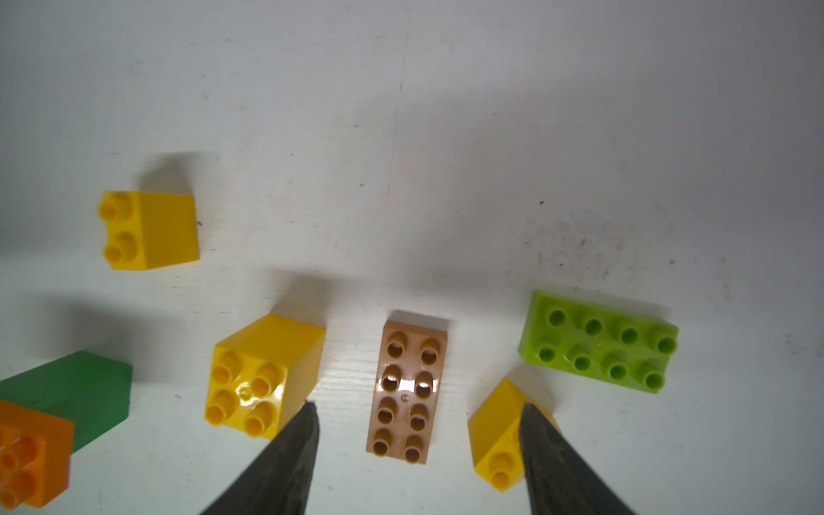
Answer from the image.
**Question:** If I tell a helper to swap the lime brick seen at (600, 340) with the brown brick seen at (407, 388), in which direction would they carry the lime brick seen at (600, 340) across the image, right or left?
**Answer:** left

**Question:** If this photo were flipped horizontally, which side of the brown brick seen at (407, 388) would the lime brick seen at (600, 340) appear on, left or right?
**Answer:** left

